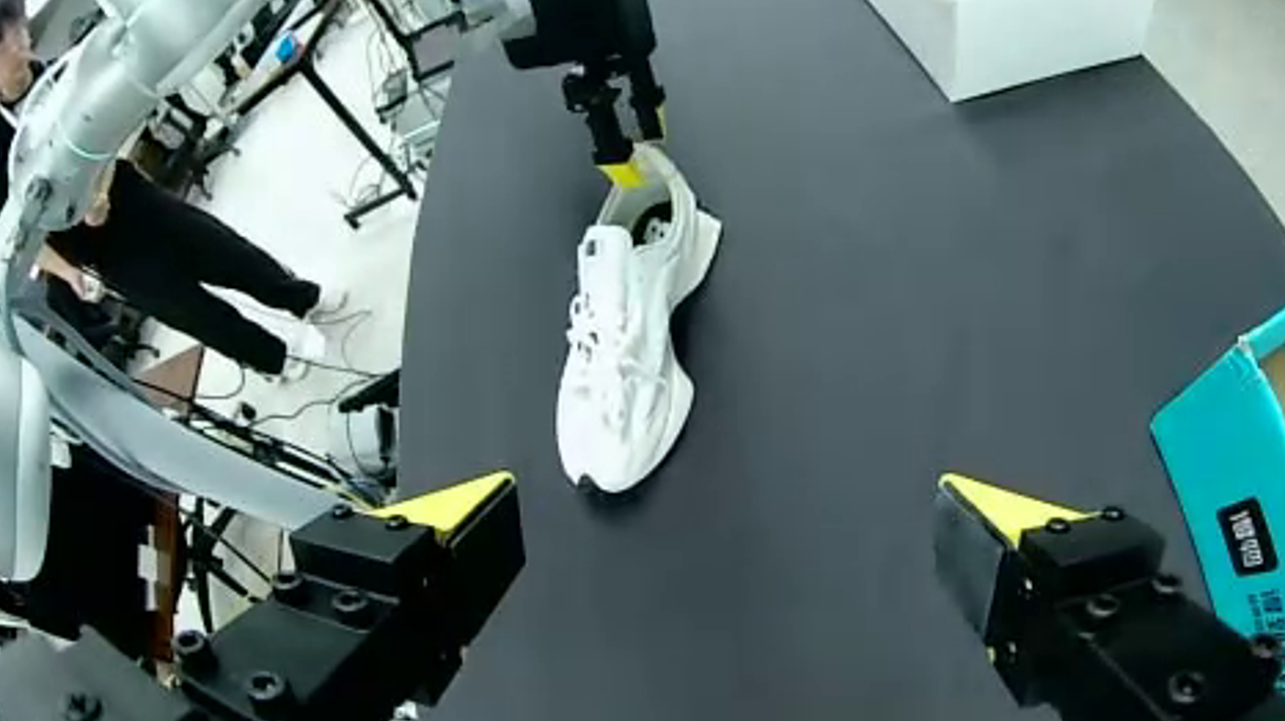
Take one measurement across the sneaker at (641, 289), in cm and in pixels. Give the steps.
Actual size ≈ 28.0 cm
Opposite edges: (608, 491), (663, 155)
Size in pixels = sqrt((663 - 608)^2 + (491 - 155)^2) = 340 px
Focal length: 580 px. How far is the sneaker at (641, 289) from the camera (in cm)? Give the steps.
Depth = focal length * actual size / size in pixels = 580 * 28.0 / 340 = 47.8 cm
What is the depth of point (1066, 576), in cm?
6.3
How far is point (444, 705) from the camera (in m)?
0.361
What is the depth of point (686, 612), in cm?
38.6
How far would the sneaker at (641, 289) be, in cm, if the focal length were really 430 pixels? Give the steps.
Depth = focal length * actual size / size in pixels = 430 * 28.0 / 340 = 35.4 cm
